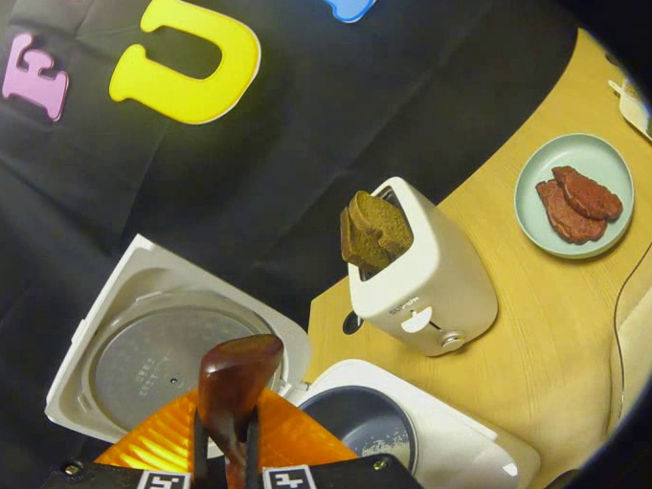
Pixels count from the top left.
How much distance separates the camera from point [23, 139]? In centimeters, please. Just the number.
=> 52
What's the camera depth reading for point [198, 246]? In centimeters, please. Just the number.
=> 74
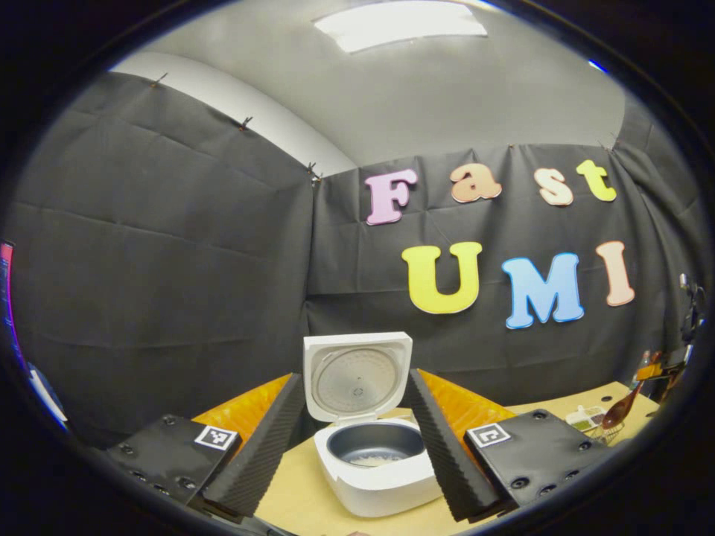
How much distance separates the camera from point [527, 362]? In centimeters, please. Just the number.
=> 67
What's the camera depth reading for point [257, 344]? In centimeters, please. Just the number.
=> 92
